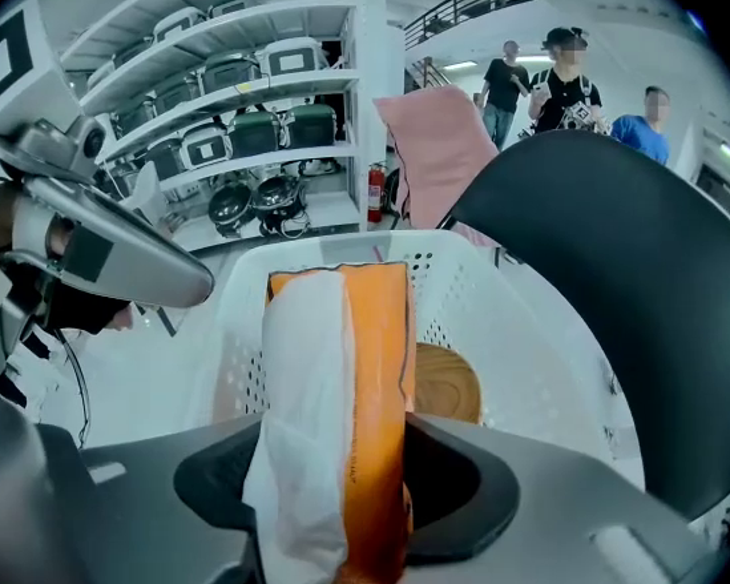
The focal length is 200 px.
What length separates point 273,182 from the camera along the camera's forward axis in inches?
47.77

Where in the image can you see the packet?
[335, 406]

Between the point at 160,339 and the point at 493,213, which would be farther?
the point at 160,339

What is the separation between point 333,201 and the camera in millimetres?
1545

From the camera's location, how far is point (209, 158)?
92.1 centimetres

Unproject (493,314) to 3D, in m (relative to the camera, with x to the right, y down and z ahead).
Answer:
(0.131, 0.020, 0.188)

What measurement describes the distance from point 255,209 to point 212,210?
1.084 ft

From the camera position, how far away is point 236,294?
0.158 metres

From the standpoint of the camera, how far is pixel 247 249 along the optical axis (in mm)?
1331

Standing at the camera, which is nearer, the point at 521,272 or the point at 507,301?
the point at 507,301

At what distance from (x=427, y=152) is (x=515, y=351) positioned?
778mm

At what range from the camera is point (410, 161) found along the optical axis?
782mm

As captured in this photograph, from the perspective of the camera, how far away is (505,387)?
0.165 meters

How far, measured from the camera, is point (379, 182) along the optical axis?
1433 millimetres

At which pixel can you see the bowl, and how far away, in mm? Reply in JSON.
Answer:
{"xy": [451, 387], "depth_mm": 228}

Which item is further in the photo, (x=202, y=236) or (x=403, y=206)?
(x=202, y=236)

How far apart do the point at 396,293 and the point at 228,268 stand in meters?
1.439

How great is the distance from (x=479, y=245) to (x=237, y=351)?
3.528ft

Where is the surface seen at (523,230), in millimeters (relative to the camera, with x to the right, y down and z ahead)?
(183, -74, 203)
